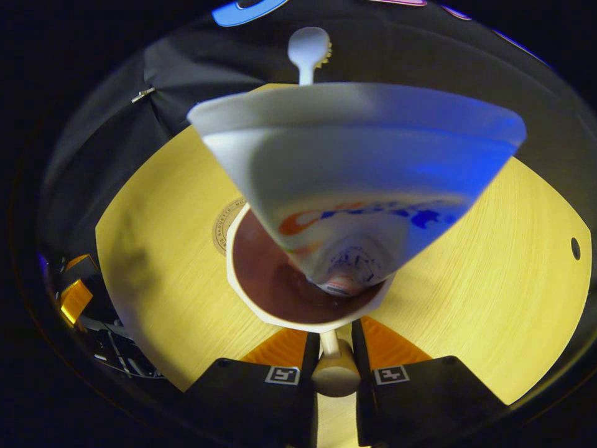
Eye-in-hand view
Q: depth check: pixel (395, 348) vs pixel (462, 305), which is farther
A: Pixel (462, 305) is the farther one.
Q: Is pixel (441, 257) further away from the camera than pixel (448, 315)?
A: Yes
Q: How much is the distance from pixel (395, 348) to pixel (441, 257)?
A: Straight line: 5.7 in.
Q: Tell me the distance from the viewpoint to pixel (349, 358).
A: It's roughly 3.0 in from the lens.
